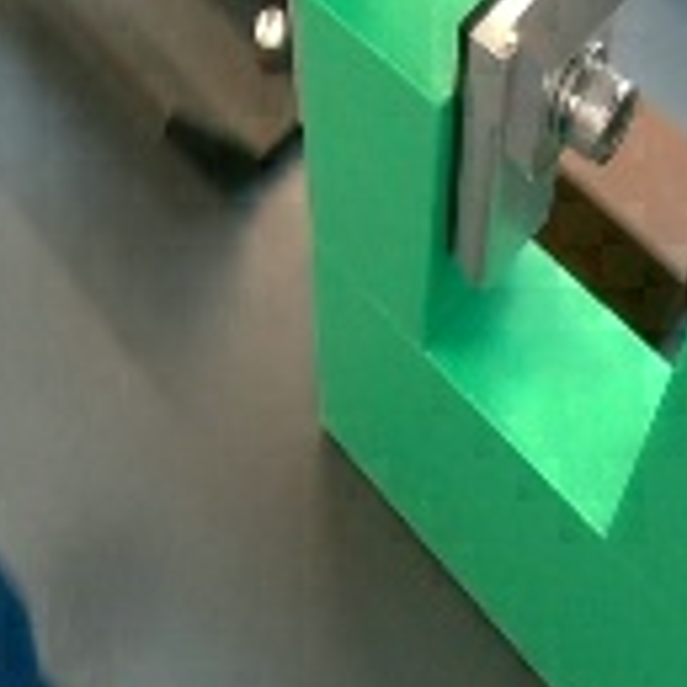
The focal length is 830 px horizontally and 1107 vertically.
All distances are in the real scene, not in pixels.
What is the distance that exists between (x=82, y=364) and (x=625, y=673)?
0.142 metres

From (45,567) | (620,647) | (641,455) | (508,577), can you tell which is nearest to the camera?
(641,455)

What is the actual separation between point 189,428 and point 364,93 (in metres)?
0.100

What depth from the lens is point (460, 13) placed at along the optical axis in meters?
0.126

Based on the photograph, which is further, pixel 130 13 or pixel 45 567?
pixel 130 13

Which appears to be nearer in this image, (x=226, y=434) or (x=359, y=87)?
(x=359, y=87)

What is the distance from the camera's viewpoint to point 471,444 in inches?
6.27

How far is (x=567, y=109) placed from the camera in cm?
11.7

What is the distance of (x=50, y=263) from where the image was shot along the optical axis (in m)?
0.231

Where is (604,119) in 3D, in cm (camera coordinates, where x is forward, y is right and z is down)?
(11.5, 3.7, -2.4)

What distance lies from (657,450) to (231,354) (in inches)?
4.91

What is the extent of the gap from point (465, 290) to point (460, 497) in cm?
3.6

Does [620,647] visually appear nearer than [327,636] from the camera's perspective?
Yes

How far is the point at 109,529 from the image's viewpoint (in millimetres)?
199

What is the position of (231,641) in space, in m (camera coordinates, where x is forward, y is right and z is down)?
(0.188, -0.025, 0.050)

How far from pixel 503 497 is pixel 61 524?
10.6 centimetres

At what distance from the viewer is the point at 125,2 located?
268mm

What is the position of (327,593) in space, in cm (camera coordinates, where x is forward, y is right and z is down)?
(19.2, -0.3, 4.3)

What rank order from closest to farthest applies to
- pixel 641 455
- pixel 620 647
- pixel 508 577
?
pixel 641 455 → pixel 620 647 → pixel 508 577

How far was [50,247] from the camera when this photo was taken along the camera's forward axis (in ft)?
0.765

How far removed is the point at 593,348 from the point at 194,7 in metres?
0.167

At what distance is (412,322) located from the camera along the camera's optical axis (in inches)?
6.09

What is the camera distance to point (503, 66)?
110 millimetres
